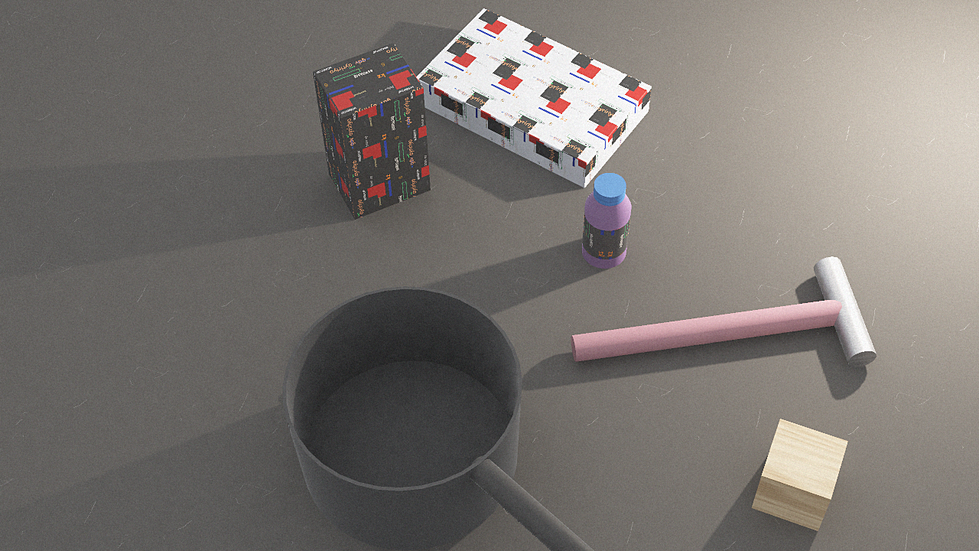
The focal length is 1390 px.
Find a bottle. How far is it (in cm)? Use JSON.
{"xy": [606, 222], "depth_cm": 131.7}
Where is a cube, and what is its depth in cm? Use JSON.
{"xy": [799, 474], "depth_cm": 117.1}
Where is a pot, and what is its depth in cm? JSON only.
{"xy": [411, 421], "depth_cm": 126.9}
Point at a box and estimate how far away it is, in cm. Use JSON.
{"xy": [534, 96], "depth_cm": 145.8}
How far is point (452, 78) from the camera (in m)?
1.475
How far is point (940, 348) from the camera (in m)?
1.315
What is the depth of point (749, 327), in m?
1.305
